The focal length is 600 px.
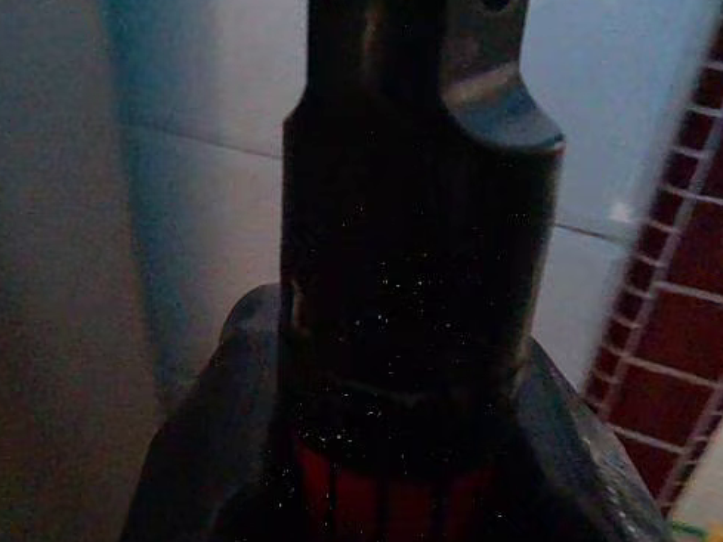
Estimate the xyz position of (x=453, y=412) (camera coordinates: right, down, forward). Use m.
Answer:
(0.009, 0.013, 0.058)

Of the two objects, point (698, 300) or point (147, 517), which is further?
point (698, 300)

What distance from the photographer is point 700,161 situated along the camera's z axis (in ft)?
0.933

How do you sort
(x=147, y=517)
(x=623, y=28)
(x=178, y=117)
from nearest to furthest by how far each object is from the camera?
(x=147, y=517) → (x=623, y=28) → (x=178, y=117)

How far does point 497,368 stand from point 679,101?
269mm

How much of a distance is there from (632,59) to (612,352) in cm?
15.5

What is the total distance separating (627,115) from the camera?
11.49 inches

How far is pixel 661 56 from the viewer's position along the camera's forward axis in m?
0.275

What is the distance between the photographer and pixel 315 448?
6.1 cm

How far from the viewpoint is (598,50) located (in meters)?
0.285

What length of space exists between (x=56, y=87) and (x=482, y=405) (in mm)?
278

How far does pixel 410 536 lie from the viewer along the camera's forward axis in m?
0.062

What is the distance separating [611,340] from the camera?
343 millimetres

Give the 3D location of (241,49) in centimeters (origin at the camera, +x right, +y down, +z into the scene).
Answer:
(-7.4, -13.6, 36.9)

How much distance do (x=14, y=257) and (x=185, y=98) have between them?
0.177 m

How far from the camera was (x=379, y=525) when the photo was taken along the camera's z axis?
6.1cm

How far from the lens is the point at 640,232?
0.311m

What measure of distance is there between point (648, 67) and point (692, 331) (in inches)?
5.24

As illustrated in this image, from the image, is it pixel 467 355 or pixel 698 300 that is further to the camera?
pixel 698 300

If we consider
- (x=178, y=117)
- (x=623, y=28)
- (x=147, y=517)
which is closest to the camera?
(x=147, y=517)

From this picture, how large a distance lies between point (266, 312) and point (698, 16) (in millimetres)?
264

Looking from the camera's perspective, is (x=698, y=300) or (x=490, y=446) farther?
(x=698, y=300)

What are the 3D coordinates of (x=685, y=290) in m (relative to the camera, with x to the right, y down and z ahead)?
(0.159, 0.010, 0.310)
